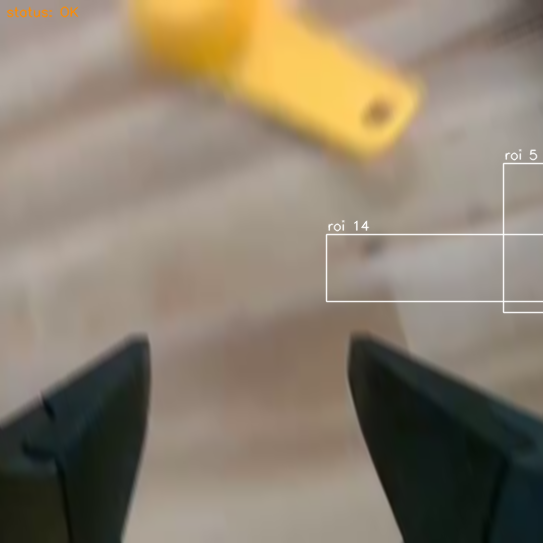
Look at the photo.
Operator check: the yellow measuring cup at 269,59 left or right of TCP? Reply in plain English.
Relative to the end effector, the yellow measuring cup at 269,59 falls on the right.
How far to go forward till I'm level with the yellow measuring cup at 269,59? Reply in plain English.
Moving straight along its axis, the tool tip reaches the level of the yellow measuring cup at 269,59 after 0.118 metres.
